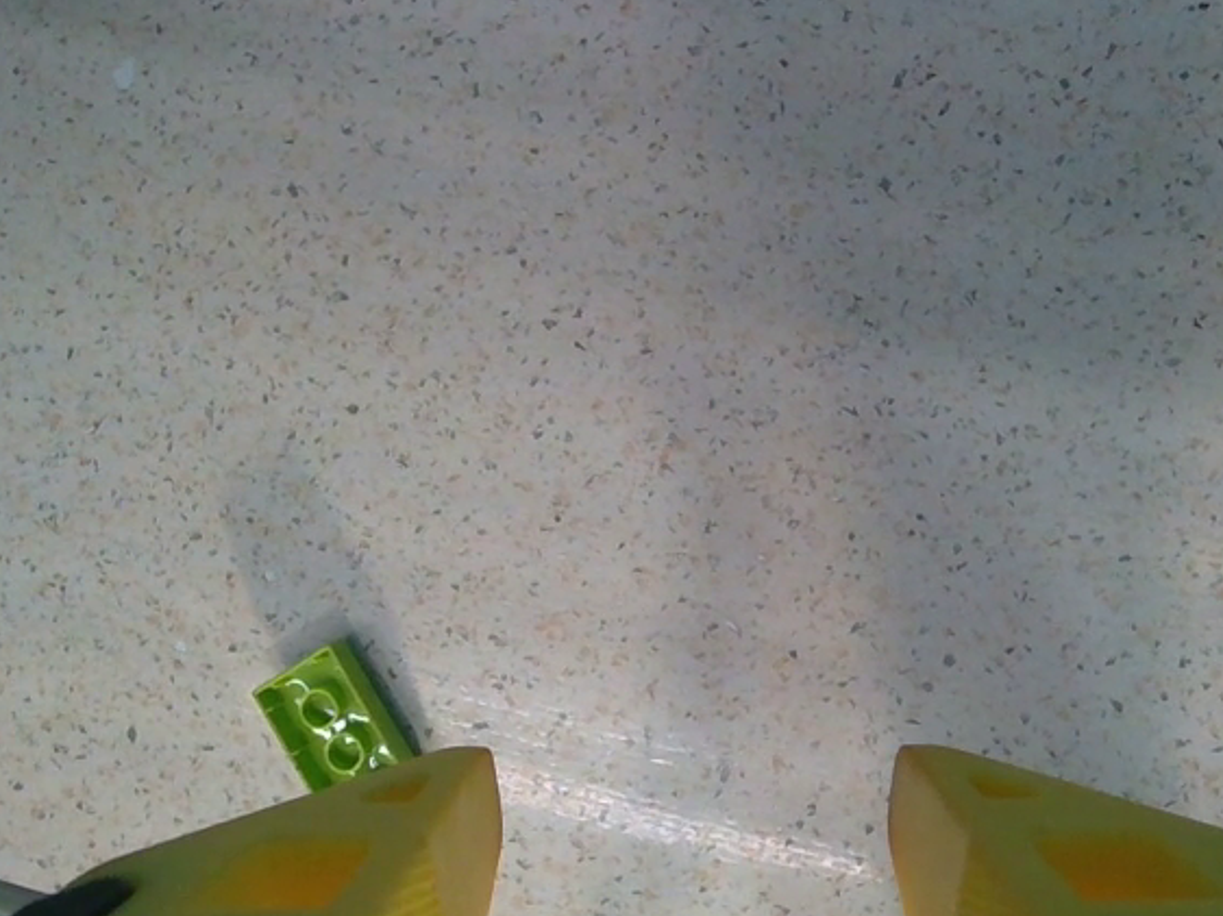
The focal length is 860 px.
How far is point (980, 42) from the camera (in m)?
0.250
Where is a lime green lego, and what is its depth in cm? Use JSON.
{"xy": [336, 727], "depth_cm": 27.2}
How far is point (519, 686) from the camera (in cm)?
27.2
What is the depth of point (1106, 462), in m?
0.250
